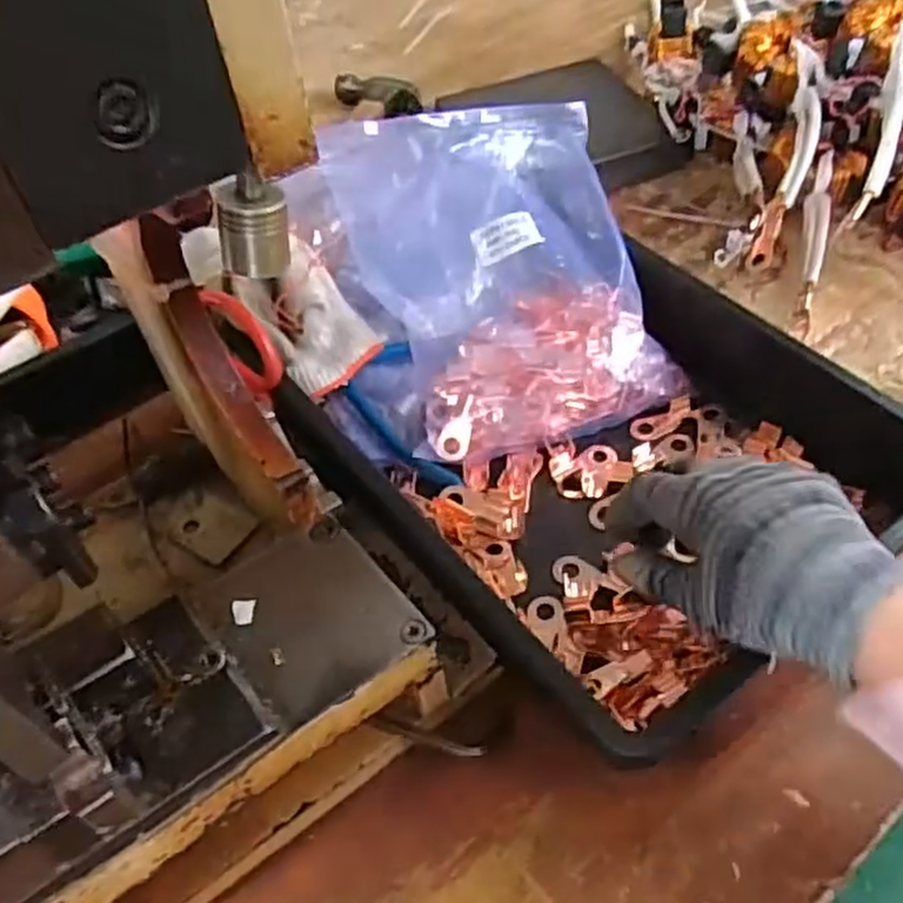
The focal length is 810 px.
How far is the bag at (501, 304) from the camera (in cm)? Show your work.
Opposite edges: (432, 112), (552, 443)
Physical size ≈ 22.9 cm
Size in pixels = √((552 − 432)² + (443 − 112)²) = 352 px
Distance = focal length × physical size ÷ size in pixels = 810 × 22.9 ÷ 352 = 52.7 cm
